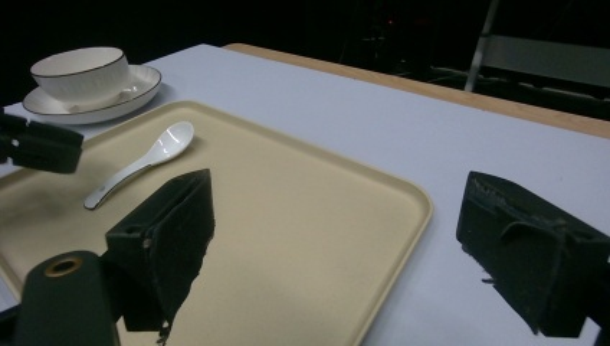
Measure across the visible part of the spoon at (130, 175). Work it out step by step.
Real size ≈ 13.2 cm
Endpoints: (90, 208), (192, 126)
Size in pixels = sqrt((192 - 90)^2 + (208 - 126)^2) = 131 px
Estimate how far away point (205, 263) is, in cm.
24.2
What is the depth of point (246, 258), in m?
0.244
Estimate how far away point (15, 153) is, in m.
0.230
